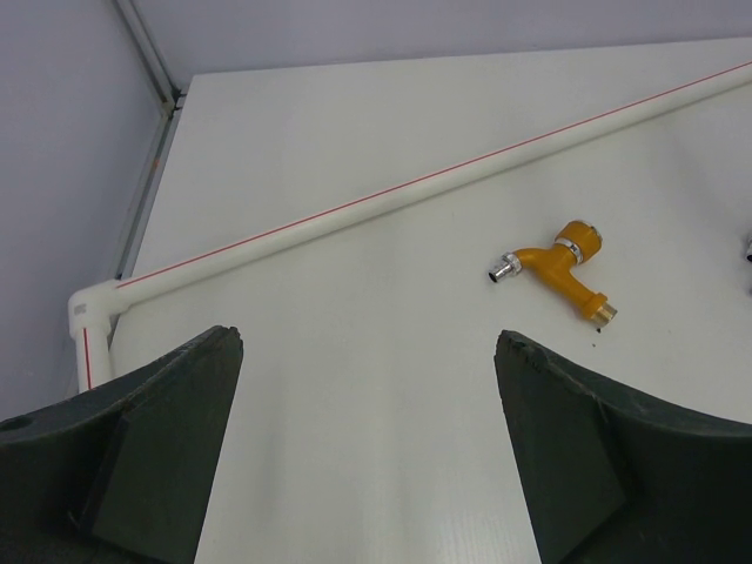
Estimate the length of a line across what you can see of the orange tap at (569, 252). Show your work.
Actual size ≈ 7.2 cm
Endpoints: (553, 290), (584, 222)
Size in pixels = √((584 - 553)² + (290 - 222)²) = 75 px
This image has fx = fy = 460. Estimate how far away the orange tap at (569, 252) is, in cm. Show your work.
Depth = focal length · actual size / size in pixels = 460 · 7.2 / 75 = 44.2 cm
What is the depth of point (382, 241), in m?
0.483
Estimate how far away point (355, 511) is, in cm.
35.0
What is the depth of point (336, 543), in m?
0.339
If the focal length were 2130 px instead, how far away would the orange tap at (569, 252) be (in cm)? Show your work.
Depth = focal length · actual size / size in pixels = 2130 · 7.2 / 75 = 204.5 cm
